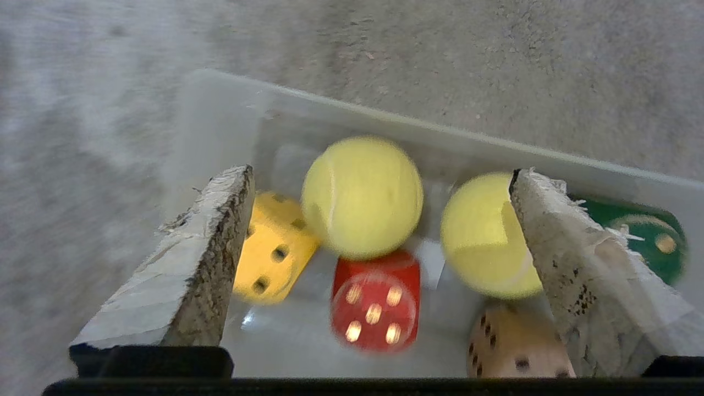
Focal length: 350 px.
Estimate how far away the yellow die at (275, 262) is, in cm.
20.1
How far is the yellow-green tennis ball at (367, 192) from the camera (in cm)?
18.1
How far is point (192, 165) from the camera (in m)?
0.24
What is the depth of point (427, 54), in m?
0.22
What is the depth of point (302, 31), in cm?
22.3
